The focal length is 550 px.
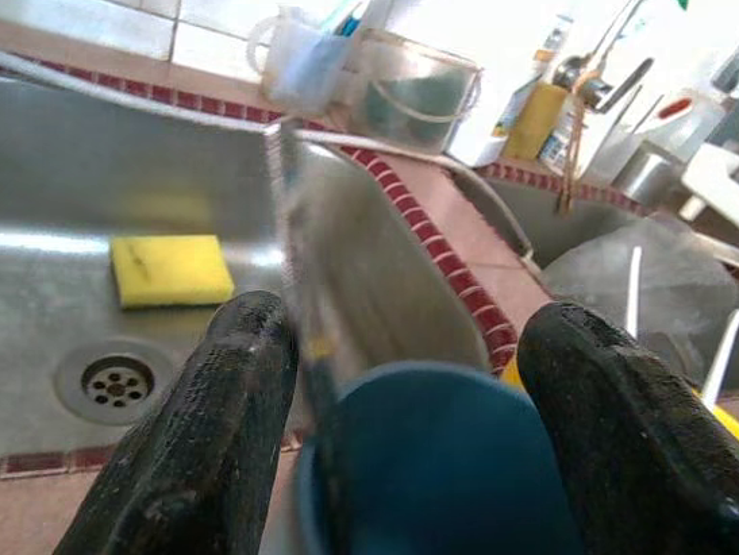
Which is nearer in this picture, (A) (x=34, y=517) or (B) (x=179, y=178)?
(A) (x=34, y=517)

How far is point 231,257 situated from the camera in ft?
1.749

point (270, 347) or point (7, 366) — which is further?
point (7, 366)

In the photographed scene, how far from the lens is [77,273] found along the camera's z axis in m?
0.462

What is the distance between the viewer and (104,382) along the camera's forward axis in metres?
0.402

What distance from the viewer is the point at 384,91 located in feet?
1.567

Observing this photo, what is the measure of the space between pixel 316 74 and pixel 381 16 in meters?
0.112

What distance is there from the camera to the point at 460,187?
584mm

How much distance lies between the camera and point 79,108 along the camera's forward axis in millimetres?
407

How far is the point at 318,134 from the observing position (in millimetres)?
486

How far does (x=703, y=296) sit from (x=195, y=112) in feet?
1.945

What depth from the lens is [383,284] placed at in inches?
18.00

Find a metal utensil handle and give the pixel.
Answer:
(301, 245)

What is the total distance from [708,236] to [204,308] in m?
0.669

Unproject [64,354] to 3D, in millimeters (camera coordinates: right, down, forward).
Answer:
(-228, 58, 404)

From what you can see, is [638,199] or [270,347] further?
[638,199]

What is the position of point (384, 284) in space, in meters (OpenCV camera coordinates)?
(0.012, 0.006, 0.455)

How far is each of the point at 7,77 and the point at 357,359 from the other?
33.6 cm
